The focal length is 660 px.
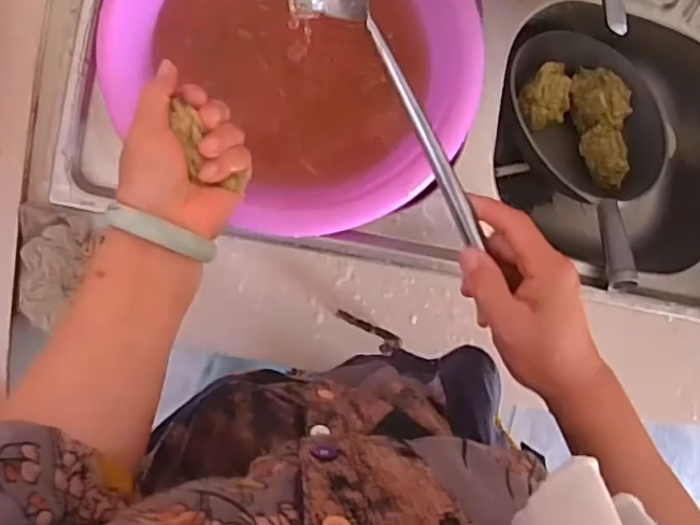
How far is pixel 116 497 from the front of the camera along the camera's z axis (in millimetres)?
314

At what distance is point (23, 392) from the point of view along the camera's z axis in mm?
338

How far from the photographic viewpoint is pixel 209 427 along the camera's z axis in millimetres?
397

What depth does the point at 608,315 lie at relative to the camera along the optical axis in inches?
24.32

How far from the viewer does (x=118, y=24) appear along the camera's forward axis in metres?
0.556

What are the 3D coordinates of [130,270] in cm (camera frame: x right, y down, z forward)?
(-12.8, 0.5, 37.2)

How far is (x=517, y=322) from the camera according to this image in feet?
1.302

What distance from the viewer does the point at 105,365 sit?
352 millimetres

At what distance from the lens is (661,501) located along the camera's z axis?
1.204ft

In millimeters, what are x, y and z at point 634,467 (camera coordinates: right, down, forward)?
(183, 126, 375)

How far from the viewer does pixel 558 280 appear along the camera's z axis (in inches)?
15.59
